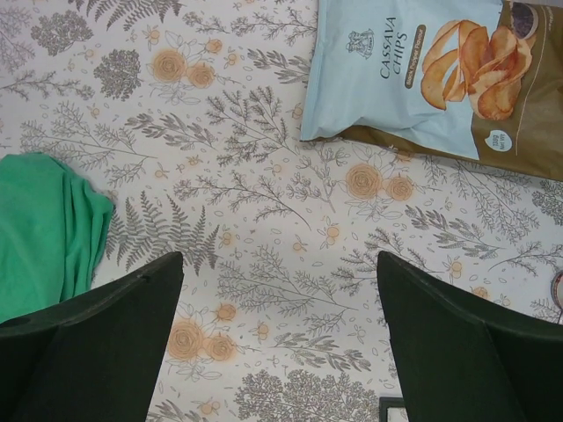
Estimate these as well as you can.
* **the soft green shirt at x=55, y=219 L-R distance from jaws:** Left by 22.9 centimeters.
